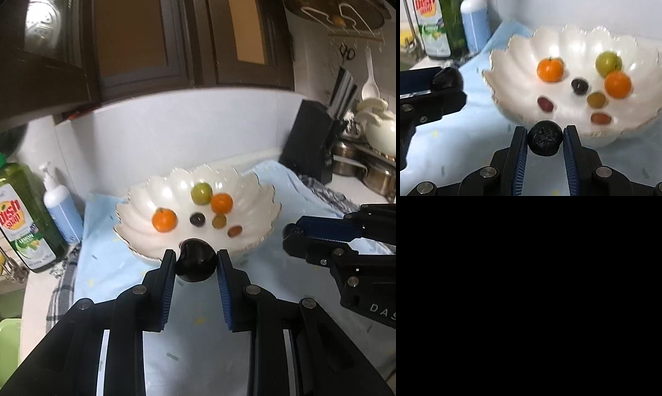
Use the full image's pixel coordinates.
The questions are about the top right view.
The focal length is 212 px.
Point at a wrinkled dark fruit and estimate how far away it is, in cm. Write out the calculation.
Location: (545, 138)
Edge pixels: (536, 154), (552, 121)
Apparent size = √((552 − 536)² + (154 − 121)²) = 37 px
Actual size ≈ 2.2 cm
Depth = focal length × actual size ÷ apparent size = 212 × 2.2 ÷ 37 = 12.6 cm
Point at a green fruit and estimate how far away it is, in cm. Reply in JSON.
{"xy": [608, 62], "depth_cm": 35.7}
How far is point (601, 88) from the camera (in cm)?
35.7
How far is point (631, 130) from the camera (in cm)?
20.8
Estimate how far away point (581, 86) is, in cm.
33.4
